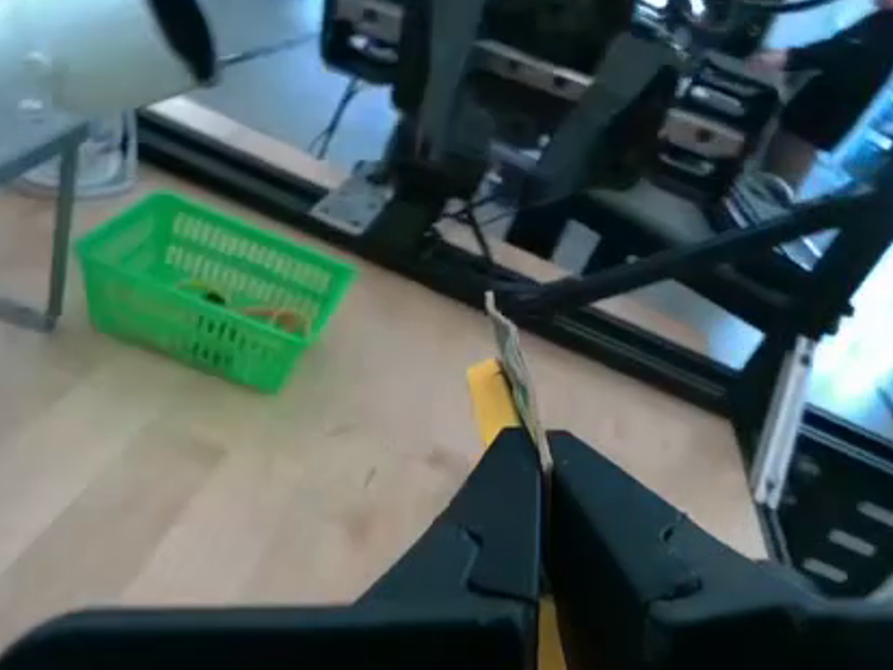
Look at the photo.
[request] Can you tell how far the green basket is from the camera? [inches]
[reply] About 20.1 in.
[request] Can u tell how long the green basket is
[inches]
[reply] I'd put the green basket at 6.6 in.
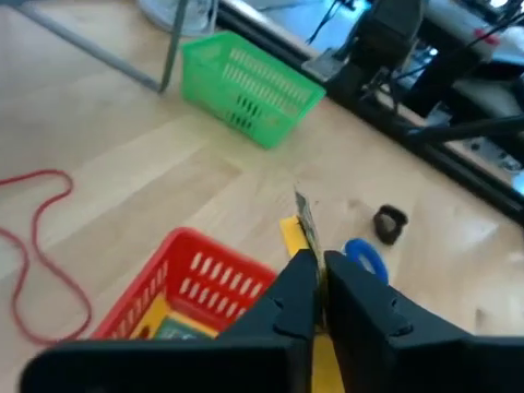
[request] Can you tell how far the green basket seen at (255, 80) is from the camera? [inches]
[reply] About 18.4 in.
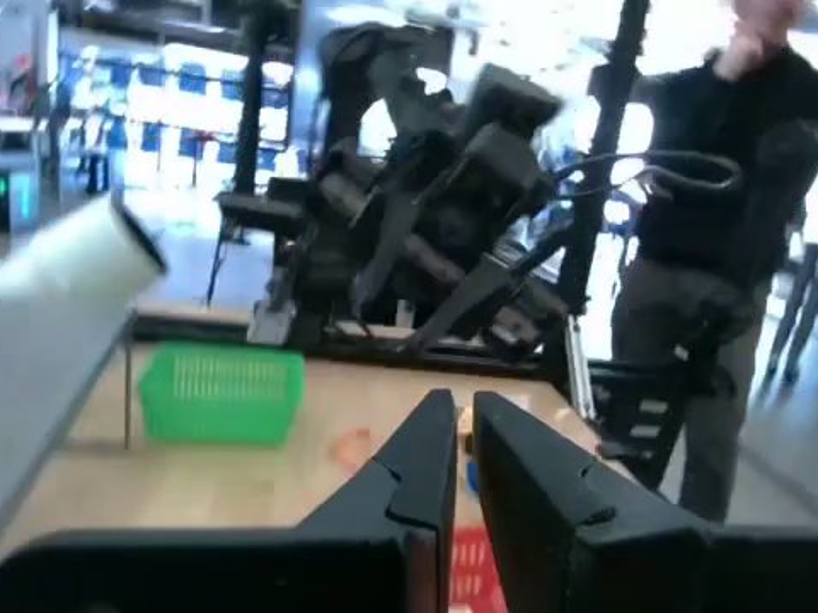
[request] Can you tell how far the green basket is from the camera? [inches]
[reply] About 20.2 in.
